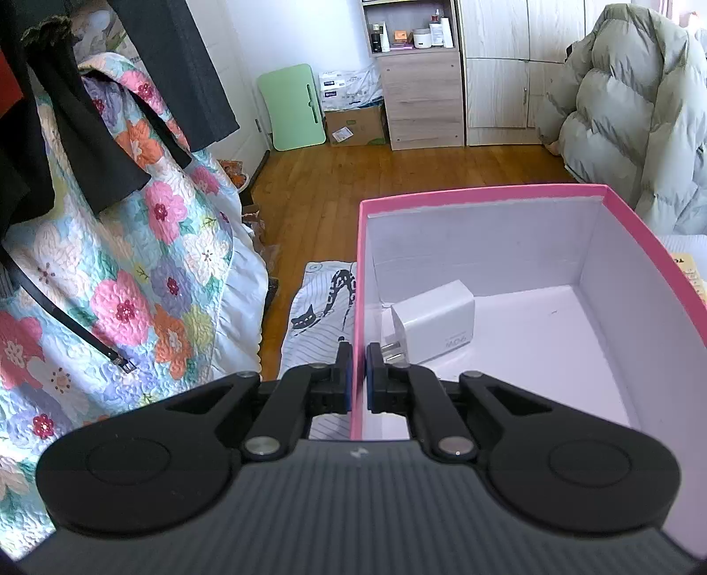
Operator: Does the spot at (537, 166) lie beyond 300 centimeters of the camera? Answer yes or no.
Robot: No
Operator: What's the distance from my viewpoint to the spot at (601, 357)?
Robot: Estimated at 20.7 centimeters.
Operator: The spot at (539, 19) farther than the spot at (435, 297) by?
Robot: Something like 91.5 centimeters.
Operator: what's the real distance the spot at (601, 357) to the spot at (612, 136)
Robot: 79.8 centimeters or so.
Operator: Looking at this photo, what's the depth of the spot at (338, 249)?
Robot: Looks like 135.6 centimeters.
